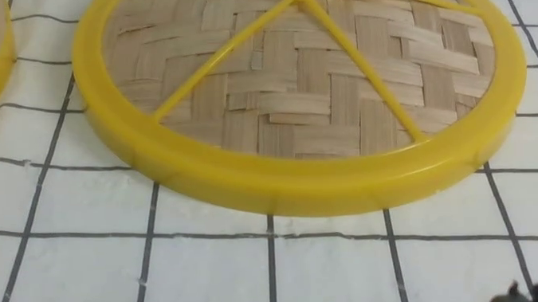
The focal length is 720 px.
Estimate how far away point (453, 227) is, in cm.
29.2
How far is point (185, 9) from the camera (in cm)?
36.1
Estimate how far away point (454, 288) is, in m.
0.269
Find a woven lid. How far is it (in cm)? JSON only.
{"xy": [288, 103], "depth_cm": 30.6}
